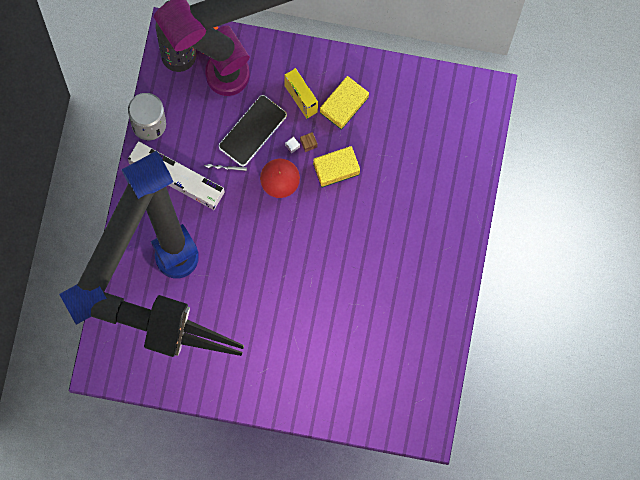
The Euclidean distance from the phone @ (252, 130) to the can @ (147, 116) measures 0.24 m.
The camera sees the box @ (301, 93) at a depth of 4.26 m.
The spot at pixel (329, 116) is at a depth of 4.31 m.
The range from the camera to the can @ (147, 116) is 4.22 m.
